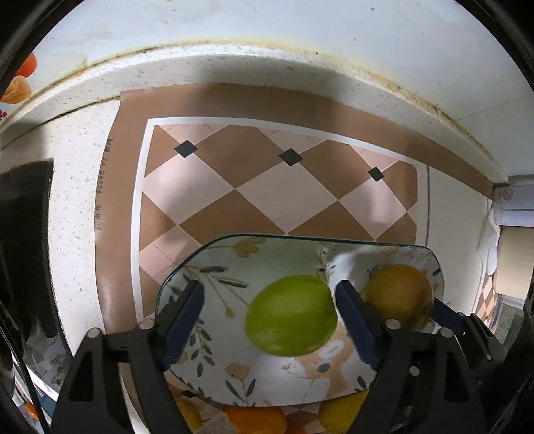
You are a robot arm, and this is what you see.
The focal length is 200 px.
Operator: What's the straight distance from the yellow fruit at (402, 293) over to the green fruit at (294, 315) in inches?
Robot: Around 3 in.
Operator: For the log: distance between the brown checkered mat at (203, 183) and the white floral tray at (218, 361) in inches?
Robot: Around 6 in.
